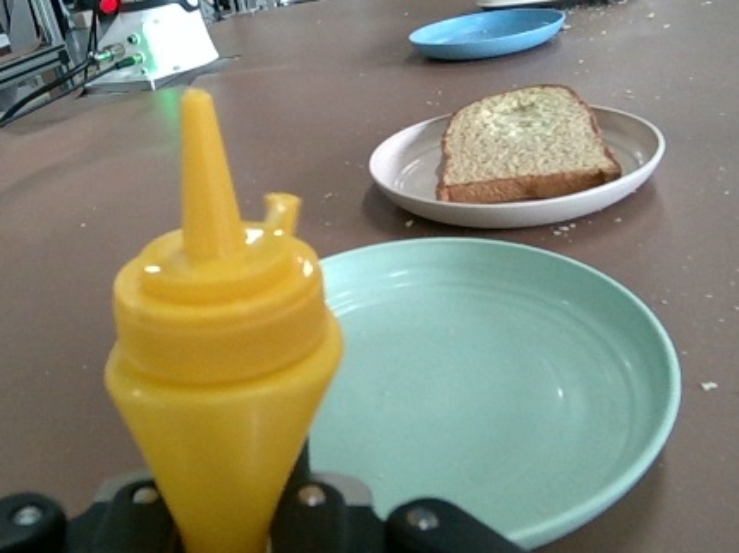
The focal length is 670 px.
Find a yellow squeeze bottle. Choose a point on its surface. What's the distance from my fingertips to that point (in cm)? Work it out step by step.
Where the fingertips would meet: at (249, 447), depth ≈ 16.4 cm
Yellow squeeze bottle: at (225, 356), depth ≈ 10.6 cm
Forward = object depth - fingertip depth = 10.6 - 16.4 = -5.8 cm
Right of the fingertips ≈ 0.0 cm
Down from the fingertips ≈ -3.6 cm
Distance = √(forward² + right² + down²) = √((-5.8)² + 0.0² + (-3.6)²) = 6.8 cm
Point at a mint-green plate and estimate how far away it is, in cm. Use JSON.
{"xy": [507, 383], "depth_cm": 28.4}
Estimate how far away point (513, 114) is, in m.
0.518
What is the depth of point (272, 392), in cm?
10.8
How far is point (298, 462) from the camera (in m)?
0.126
